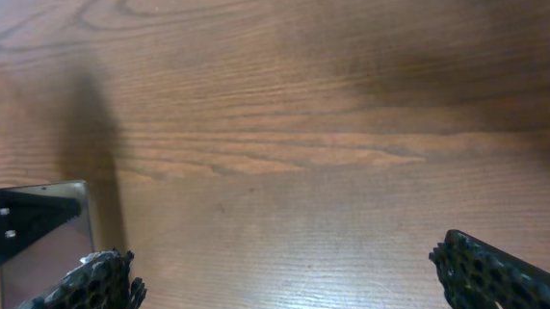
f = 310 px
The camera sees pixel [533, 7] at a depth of 26cm.
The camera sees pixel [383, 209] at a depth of 27cm.
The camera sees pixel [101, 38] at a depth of 43cm.
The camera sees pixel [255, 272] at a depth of 30cm.
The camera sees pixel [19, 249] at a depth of 27cm.
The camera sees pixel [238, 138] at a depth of 33cm.
